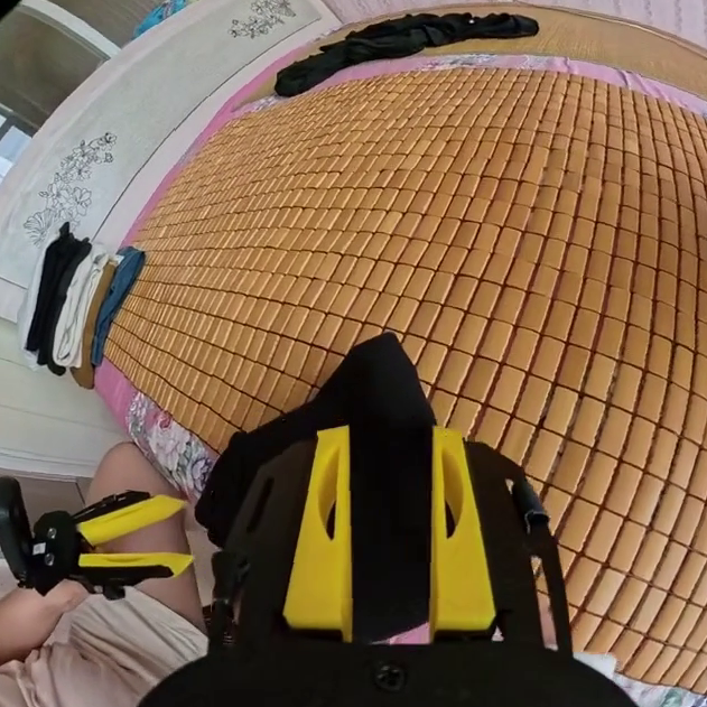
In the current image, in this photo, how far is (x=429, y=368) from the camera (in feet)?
0.878

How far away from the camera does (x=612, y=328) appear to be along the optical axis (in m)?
0.204

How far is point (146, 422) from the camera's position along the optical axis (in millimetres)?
449

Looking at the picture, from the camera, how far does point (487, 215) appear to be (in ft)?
0.988

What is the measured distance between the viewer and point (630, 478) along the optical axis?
15.8 cm

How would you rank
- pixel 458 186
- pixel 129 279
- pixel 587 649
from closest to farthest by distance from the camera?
pixel 587 649 → pixel 458 186 → pixel 129 279

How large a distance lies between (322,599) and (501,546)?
4.5 cm

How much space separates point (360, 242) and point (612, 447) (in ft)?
1.062

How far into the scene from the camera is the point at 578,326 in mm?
218

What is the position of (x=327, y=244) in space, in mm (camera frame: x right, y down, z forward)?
(-33, -134, 384)

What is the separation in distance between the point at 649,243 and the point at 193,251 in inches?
26.38

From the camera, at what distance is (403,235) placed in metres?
0.339

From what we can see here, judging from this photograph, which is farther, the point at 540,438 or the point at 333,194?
the point at 333,194

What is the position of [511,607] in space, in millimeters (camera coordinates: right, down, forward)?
(32, 51, 45)

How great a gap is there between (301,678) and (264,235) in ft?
1.615

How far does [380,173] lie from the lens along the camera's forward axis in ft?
1.325

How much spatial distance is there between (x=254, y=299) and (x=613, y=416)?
0.407 m

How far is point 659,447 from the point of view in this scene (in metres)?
0.155

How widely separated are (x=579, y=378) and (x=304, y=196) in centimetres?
42.8

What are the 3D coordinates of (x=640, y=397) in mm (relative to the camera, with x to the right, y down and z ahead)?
(217, 20, 175)

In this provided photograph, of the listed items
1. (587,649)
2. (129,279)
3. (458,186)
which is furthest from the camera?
(129,279)

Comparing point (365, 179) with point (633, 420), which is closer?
point (633, 420)

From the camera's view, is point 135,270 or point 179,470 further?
point 135,270
